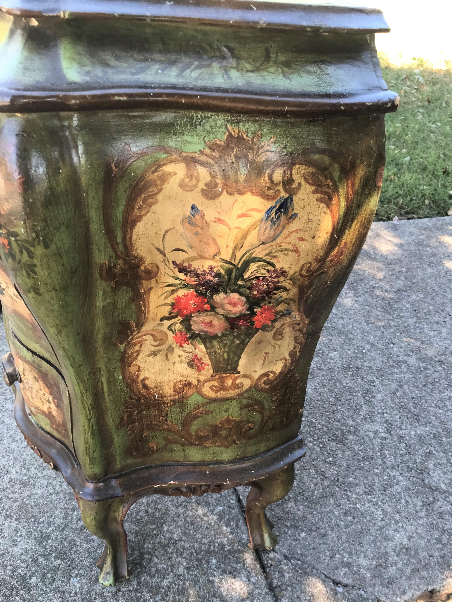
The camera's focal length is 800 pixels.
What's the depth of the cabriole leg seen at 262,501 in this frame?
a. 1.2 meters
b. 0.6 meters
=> a.
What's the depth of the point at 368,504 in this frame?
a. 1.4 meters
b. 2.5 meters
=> a.
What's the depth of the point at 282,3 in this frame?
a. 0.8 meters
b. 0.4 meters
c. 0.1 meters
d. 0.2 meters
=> a.
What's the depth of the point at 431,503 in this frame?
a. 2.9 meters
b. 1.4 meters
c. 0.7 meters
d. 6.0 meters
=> b.
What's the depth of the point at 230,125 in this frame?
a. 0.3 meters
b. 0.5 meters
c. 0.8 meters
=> c.
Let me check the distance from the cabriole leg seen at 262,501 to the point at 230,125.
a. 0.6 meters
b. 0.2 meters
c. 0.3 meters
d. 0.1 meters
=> a.
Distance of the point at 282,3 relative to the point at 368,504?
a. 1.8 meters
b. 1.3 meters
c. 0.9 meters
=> c.
